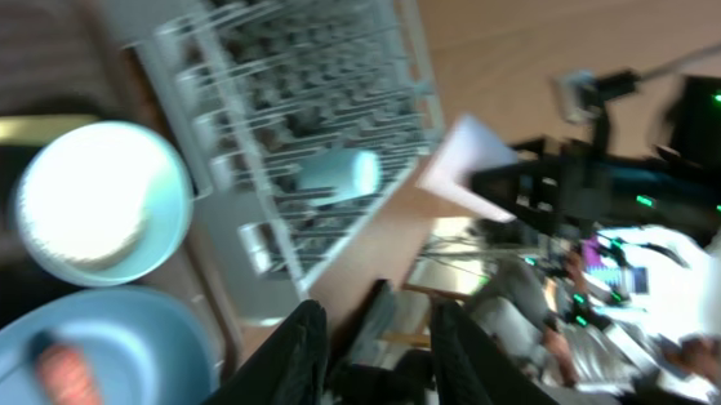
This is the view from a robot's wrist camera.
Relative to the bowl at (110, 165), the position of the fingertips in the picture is lower.
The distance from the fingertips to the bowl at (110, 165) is 33.2 centimetres.
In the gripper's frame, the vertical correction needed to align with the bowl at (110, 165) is 7.2 centimetres down.
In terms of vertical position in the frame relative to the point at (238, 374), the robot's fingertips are further up.
